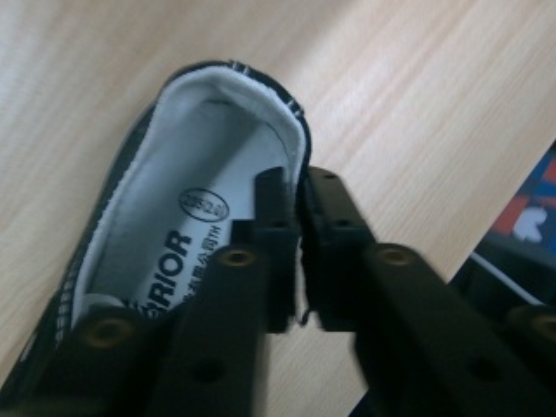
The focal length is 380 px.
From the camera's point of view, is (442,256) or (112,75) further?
(442,256)

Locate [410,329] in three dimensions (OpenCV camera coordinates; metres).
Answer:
(0.020, 0.019, 0.059)

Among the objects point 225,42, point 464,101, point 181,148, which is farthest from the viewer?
point 464,101

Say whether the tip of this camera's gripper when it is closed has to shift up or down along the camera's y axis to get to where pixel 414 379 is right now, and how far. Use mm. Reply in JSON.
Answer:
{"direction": "down", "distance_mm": 24}

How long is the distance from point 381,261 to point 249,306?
0.096 ft

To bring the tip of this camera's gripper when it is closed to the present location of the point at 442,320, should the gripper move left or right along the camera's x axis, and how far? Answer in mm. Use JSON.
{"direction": "right", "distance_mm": 19}

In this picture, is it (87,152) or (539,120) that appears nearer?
(87,152)

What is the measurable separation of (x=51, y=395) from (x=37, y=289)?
0.115 m

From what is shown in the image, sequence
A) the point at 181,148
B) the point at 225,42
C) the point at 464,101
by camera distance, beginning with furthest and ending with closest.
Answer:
the point at 464,101, the point at 225,42, the point at 181,148

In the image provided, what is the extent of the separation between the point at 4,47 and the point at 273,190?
116mm

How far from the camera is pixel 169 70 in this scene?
149mm

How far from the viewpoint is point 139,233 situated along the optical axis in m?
0.138

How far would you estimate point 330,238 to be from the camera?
8.4 cm

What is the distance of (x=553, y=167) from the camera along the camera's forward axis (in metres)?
0.200

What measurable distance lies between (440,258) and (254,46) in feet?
0.441

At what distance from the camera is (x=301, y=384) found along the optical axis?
17.8 centimetres

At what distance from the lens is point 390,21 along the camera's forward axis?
17.1cm

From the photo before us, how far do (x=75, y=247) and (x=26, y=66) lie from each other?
70 millimetres

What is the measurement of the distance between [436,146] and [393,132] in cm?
2.4

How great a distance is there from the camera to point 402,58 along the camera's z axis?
0.174m

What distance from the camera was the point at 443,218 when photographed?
18.9cm

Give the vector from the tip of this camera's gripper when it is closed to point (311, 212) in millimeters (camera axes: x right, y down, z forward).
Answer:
(2, -1, -17)

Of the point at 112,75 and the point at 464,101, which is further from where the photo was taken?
the point at 464,101

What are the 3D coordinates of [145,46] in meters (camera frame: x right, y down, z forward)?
(-0.052, -0.064, 0.146)

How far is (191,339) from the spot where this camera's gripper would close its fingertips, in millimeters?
61

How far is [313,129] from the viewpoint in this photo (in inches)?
6.57

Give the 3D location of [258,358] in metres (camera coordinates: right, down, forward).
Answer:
(-0.003, 0.022, 0.055)
